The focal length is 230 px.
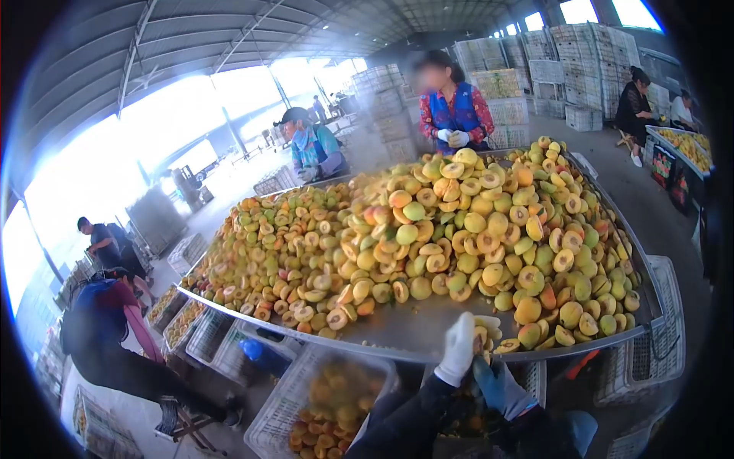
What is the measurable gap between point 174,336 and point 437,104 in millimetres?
2340

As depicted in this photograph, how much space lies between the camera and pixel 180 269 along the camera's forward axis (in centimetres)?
166.6

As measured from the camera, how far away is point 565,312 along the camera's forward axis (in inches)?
13.81

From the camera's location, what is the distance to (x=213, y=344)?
1.188 m

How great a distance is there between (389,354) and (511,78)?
95.43 inches

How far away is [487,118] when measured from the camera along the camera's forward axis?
1.156 metres

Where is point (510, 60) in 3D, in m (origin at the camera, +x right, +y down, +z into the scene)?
(3.850, -4.317, 3.960)

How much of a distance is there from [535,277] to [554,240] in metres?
0.119

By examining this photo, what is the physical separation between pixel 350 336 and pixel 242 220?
0.791 meters

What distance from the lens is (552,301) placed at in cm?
38.2

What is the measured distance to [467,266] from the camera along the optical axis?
0.575m

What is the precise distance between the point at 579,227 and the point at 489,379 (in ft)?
1.582

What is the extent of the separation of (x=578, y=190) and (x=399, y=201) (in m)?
0.636

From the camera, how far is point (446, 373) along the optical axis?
0.319 meters

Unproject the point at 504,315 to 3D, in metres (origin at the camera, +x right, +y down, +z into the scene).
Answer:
(0.366, 0.226, 0.489)

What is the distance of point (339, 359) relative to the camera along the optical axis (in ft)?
2.888

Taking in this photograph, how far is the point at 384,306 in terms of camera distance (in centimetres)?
65.6

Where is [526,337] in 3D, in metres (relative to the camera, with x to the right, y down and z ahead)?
(0.355, 0.236, 0.369)
